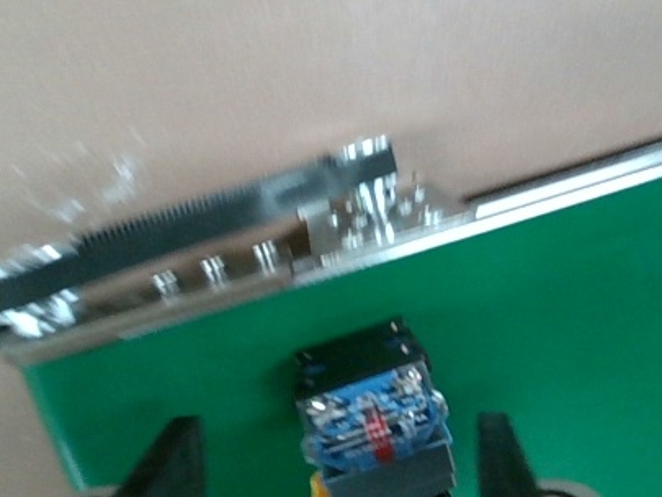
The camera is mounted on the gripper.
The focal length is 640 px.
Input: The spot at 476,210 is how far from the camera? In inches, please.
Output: The spot at 476,210 appears at a camera distance of 7.3 inches.
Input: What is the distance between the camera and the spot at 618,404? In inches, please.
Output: The distance from the camera to the spot at 618,404 is 7.8 inches.
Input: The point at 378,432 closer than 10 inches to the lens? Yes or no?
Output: Yes.
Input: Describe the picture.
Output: A blurry wrist-camera view shows a small black and blue electrical-looking part on a green surface, beside a metal rail with a black belt mechanism, with dark gripper tips at the bottom.
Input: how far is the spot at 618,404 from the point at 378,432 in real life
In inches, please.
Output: Going straight from the point at 378,432 to the spot at 618,404 covers 3.4 inches.
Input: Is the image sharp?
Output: No, it's blurry.
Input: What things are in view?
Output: A green board with a metal edge, a black toothed belt on shiny metal parts, a small black and blue component, and dark gripper fingers.
